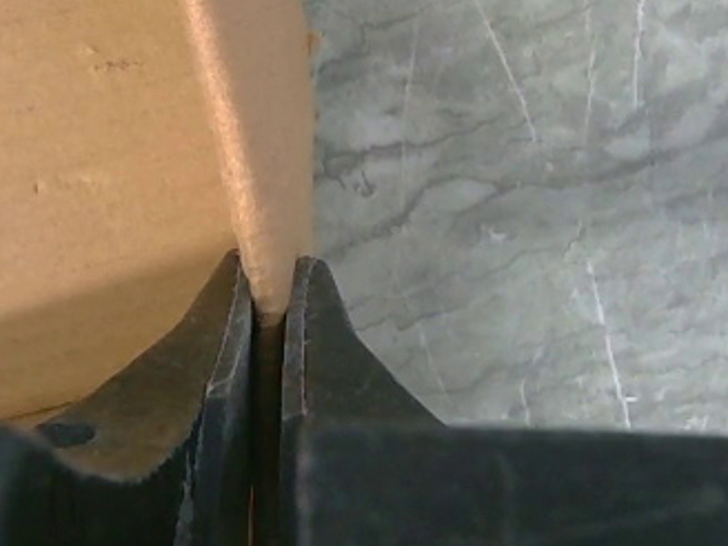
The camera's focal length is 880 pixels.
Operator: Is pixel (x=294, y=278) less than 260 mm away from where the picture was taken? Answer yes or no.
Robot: yes
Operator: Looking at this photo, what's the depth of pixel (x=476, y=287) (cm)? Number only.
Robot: 21.5
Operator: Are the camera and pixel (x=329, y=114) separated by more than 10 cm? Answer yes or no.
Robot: yes
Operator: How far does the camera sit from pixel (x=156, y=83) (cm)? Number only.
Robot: 17.5
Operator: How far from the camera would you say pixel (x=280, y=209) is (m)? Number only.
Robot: 0.129
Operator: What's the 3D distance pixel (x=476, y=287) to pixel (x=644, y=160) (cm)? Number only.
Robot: 4.9
